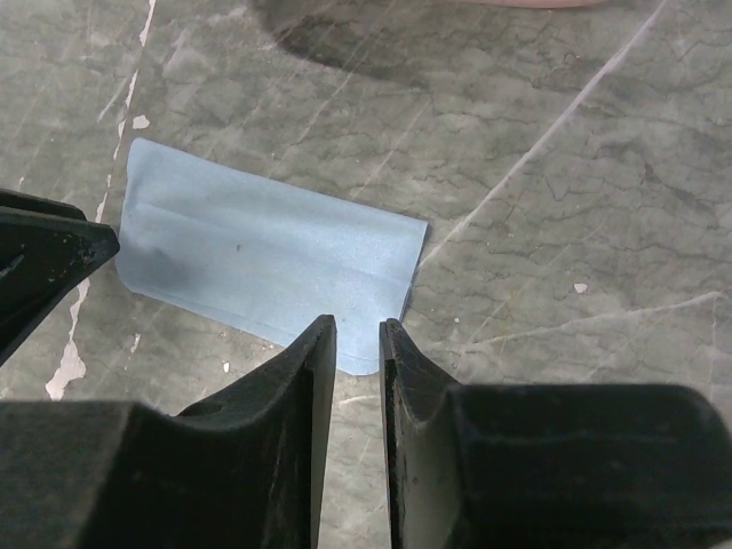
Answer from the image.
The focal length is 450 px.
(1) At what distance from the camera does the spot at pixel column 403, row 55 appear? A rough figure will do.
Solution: 177 millimeters.
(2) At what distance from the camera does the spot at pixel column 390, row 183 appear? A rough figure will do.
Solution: 182 millimeters.
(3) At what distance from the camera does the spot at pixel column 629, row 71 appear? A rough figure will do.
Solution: 160 millimeters.
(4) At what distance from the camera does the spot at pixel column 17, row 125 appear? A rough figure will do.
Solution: 218 millimeters.
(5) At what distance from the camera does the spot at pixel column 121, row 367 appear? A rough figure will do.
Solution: 216 millimeters.
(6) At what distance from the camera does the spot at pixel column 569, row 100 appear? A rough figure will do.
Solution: 166 millimeters.
